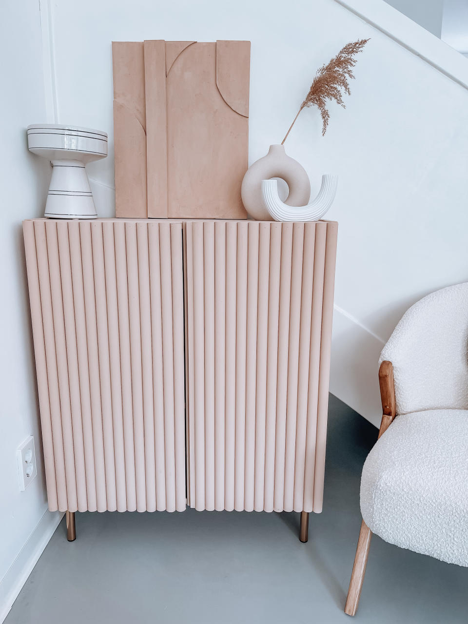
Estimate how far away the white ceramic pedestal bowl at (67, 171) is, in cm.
117.7
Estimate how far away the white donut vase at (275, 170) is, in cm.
124.7
